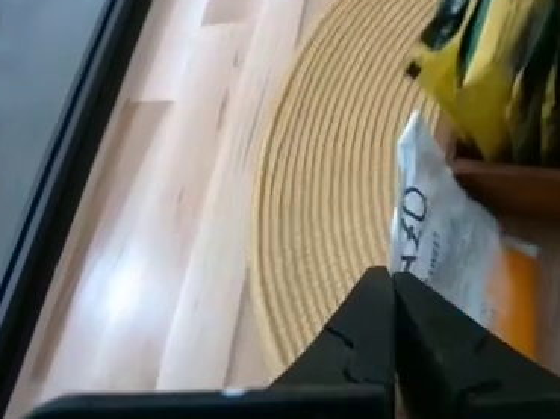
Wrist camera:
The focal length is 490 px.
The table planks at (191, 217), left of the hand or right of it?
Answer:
left
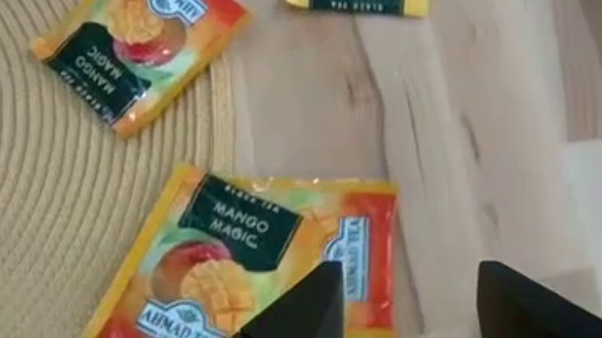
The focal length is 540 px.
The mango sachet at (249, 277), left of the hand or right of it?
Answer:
left
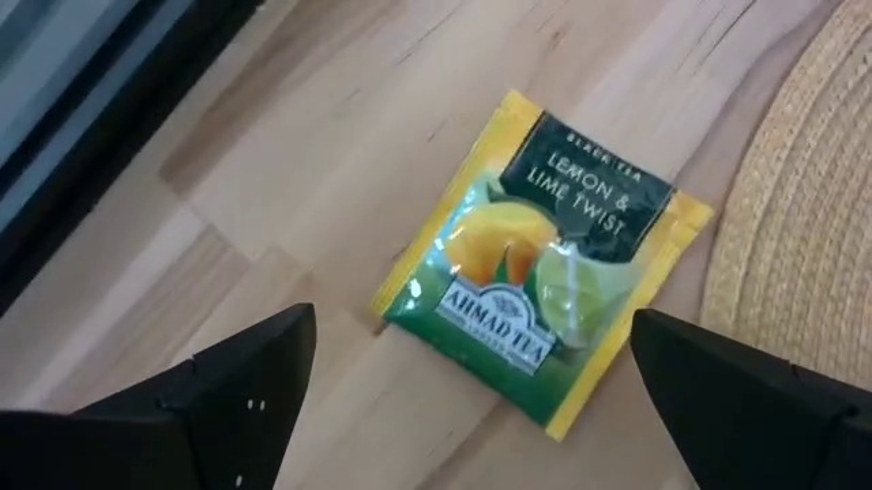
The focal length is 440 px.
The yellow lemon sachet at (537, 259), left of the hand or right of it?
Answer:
right
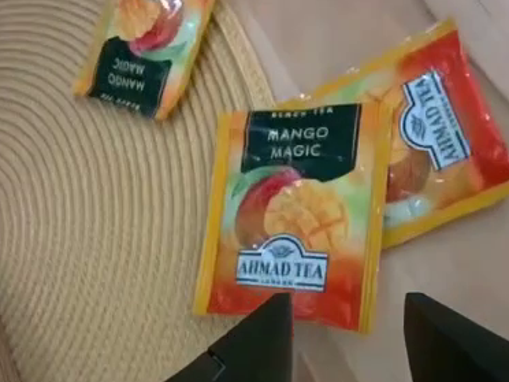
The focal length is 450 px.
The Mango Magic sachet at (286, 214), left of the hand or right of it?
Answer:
left
